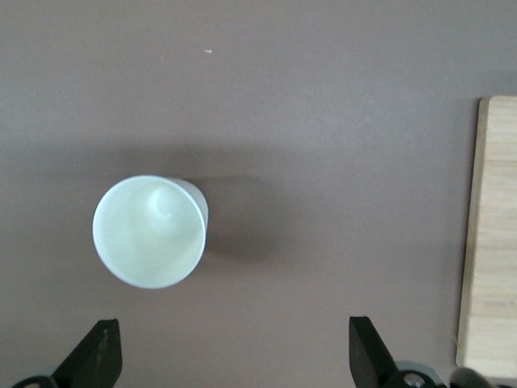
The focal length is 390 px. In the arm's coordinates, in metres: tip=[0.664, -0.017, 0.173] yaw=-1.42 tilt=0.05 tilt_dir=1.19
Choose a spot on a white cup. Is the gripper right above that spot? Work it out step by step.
White cup: at (151, 218)
Spot straight below the gripper: (254, 232)
Error right in the picture ≈ -0.088 m
Error up in the picture ≈ 0.014 m
Picture right, in the arm's axes = (cos(yaw), sin(yaw)) = (cos(-1.42), sin(-1.42)) = (0.150, -0.989)
Picture up, in the arm's axes = (-sin(yaw), cos(yaw)) = (0.989, 0.150)
Move = error right × picture right + error up × picture up = -0.088 × (0.150, -0.989) + 0.014 × (0.989, 0.150) = (0.001, 0.089) m
Target = tip + move = (0.664, -0.017) + (0.001, 0.089) = (0.665, 0.072) m
Distance to move = √(0.001² + 0.089²) = 0.089 m
Lined up (within 0.02 m)? 0.089 ≥ 0.02, so no
